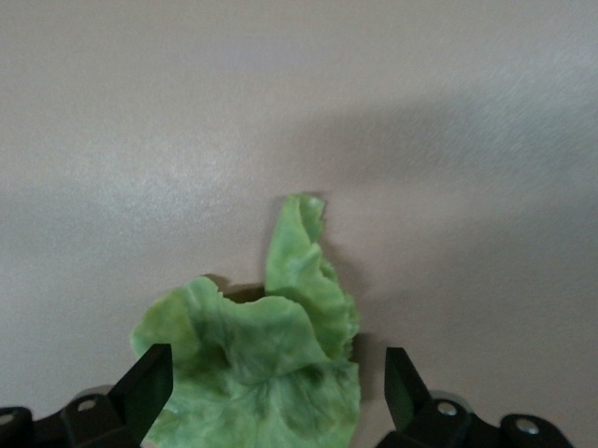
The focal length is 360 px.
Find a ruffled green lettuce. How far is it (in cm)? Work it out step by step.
Pixel: (281, 327)
Endpoints: (134, 329), (357, 320)
Size in pixels = sqrt((357 - 134)^2 + (329 - 320)^2) = 223 px
Actual size: about 9.3 cm
Depth = focal length * actual size / size in pixels = 360 * 9.3 / 223 = 15.0 cm
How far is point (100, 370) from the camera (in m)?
0.169
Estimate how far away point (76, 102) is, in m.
0.149
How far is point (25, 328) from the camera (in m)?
0.168
